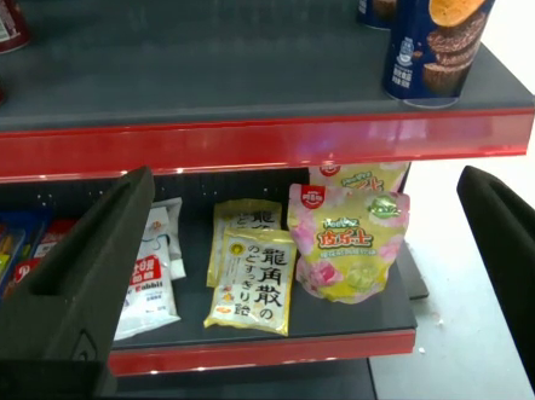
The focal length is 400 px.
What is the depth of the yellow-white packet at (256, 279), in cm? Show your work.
Physical span ≈ 12.3 cm
Endpoints: (220, 276), (290, 283)
Span in the image = √((290 - 220)² + (283 - 276)²) = 70 px
Depth = focal length · physical span / span in the image = 400 · 12.3 / 70 = 70.3 cm
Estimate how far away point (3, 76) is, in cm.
36.7
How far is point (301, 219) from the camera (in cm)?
60.4
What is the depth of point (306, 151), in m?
0.330
